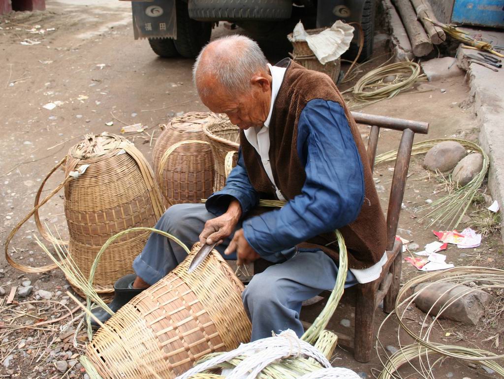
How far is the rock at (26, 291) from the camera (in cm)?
261.5
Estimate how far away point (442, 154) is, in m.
3.322
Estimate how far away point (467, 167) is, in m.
3.098
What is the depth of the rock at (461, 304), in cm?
222.1
